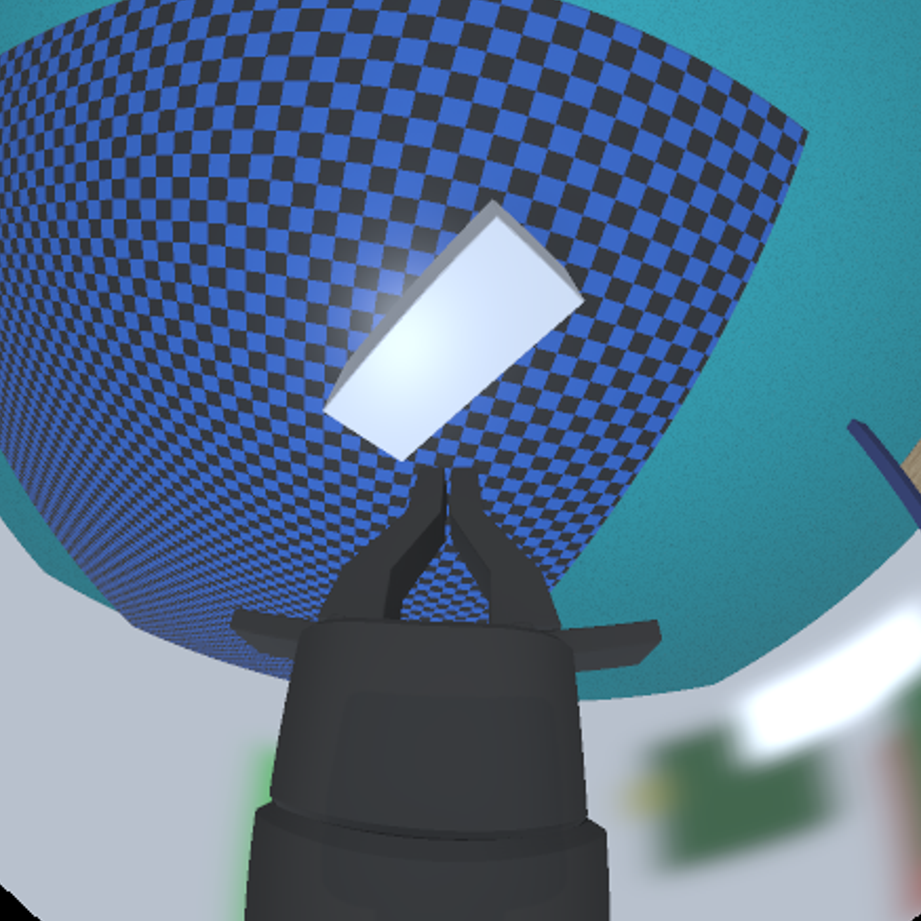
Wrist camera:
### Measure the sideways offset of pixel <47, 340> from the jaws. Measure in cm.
34.9 cm left

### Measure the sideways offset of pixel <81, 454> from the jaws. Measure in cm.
39.8 cm left

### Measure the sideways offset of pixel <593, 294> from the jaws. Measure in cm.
6.9 cm right

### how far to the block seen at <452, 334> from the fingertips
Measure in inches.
2.8 in

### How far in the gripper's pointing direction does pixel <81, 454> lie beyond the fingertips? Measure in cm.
11.1 cm

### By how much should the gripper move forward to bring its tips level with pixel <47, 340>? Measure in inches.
4.5 in

